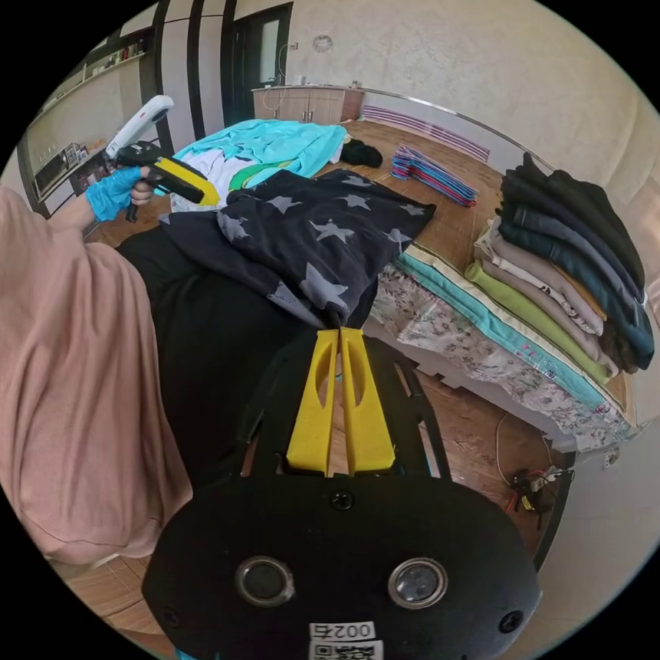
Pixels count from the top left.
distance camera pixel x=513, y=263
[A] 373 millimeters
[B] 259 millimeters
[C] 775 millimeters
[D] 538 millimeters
A
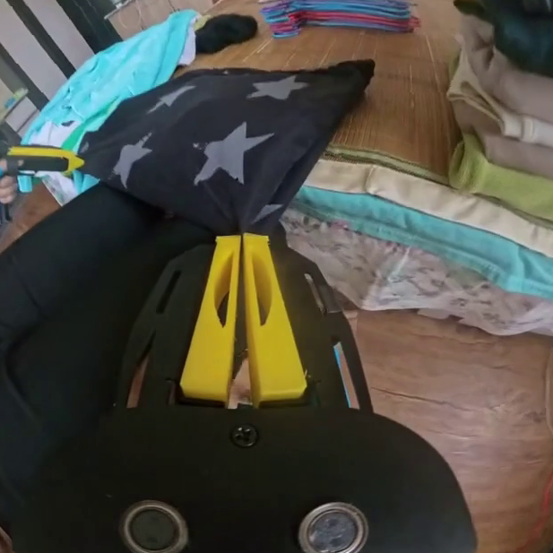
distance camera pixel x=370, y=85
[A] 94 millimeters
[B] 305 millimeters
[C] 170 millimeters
B
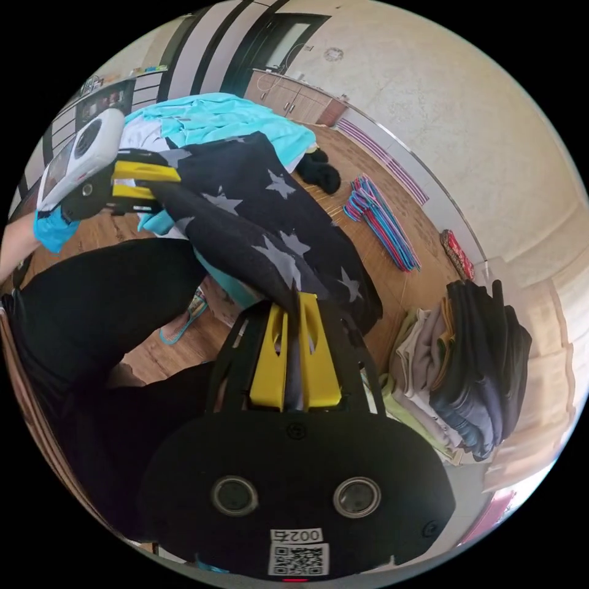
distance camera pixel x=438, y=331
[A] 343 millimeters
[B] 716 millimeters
A
